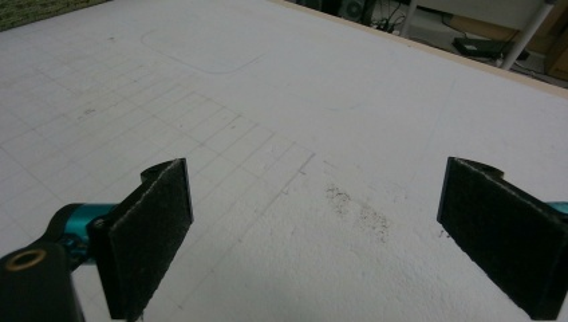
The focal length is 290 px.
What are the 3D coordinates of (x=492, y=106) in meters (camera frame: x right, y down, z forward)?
(0.221, -0.058, 0.305)

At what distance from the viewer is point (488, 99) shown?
1.025 ft

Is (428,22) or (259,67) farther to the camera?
(428,22)

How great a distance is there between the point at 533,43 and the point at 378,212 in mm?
2452

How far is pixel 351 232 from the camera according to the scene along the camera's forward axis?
0.620 feet

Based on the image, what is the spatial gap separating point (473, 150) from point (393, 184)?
9.4 centimetres

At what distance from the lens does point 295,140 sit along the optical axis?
9.66 inches

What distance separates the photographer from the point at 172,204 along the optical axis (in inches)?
3.40

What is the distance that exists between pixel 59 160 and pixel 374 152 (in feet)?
0.798

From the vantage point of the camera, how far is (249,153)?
0.757 feet

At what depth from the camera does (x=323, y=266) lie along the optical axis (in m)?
0.172

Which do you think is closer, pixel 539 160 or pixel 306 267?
pixel 306 267

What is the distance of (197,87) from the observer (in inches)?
11.37

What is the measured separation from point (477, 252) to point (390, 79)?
0.916 ft

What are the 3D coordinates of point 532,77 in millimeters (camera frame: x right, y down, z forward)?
(1473, -498, 1703)

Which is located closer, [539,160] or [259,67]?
[539,160]

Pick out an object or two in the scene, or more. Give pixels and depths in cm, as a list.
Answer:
- worktop (322, 121): 26.6 cm

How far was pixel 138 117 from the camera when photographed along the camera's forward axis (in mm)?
252
